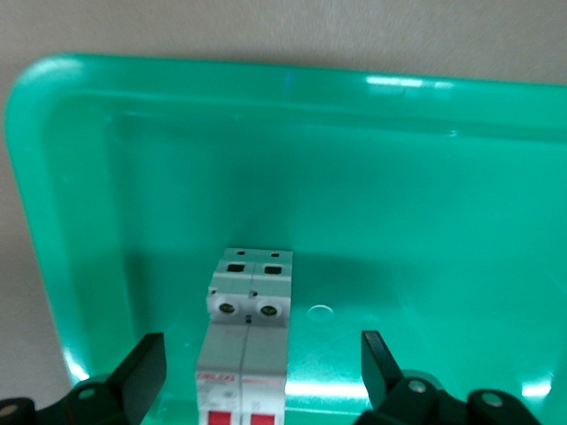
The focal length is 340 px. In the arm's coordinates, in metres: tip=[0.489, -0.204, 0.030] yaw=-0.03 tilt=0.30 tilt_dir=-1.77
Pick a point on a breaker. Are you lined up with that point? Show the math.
Breaker: at (248, 305)
Where the gripper would land: (263, 338)
Error right in the image ~ -0.005 m
Error up in the image ~ 0.026 m
Image right, in the arm's axes = (cos(yaw), sin(yaw)) = (cos(-0.03), sin(-0.03)) = (1.000, -0.030)
Image up, in the arm's axes = (-sin(yaw), cos(yaw)) = (0.030, 1.000)
Move = error right * image right + error up * image up = -0.005 * (1.000, -0.030) + 0.026 * (0.030, 1.000) = (-0.004, 0.026) m
Goal = tip + move = (0.489, -0.204) + (-0.004, 0.026) = (0.485, -0.178) m
Distance to move = sqrt((-0.004)**2 + 0.026**2) = 0.026 m
Lined up (within 0.02 m)? 0.026 >= 0.02, so no
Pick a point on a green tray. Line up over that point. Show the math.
Green tray: at (398, 177)
Where the gripper would land: (263, 338)
Error right in the image ~ 0.063 m
Error up in the image ~ 0.071 m
Image right, in the arm's axes = (cos(yaw), sin(yaw)) = (cos(-0.03), sin(-0.03)) = (1.000, -0.030)
Image up, in the arm's axes = (-sin(yaw), cos(yaw)) = (0.030, 1.000)
Move = error right * image right + error up * image up = 0.063 * (1.000, -0.030) + 0.071 * (0.030, 1.000) = (0.065, 0.069) m
Goal = tip + move = (0.489, -0.204) + (0.065, 0.069) = (0.554, -0.135) m
Distance to move = sqrt(0.065**2 + 0.069**2) = 0.095 m
Lined up to begin with (within 0.02 m)? 0.095 >= 0.02, so no
